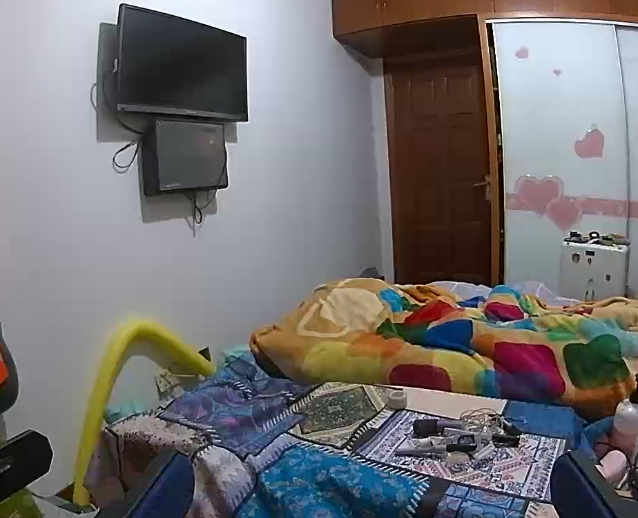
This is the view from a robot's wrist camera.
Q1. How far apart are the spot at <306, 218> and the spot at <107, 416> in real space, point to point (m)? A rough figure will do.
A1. About 1.64 m, straight-line.

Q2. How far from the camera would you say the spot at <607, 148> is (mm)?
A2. Around 1998 mm.

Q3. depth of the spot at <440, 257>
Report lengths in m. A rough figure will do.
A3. That's 3.22 m.

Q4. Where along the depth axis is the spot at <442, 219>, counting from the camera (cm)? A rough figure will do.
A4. Roughly 318 cm.

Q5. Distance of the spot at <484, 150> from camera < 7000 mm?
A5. yes

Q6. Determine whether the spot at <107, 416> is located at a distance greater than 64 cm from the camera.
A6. yes

